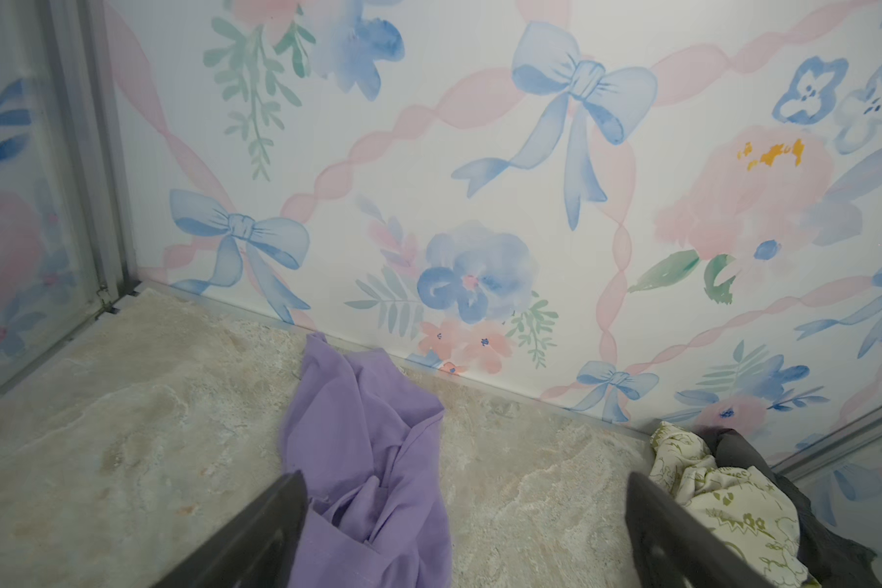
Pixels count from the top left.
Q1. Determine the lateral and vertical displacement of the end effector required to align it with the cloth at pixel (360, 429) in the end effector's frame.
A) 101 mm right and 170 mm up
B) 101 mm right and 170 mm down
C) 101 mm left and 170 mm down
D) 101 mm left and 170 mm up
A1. C)

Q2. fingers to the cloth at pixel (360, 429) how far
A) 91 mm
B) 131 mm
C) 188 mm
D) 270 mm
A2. D)

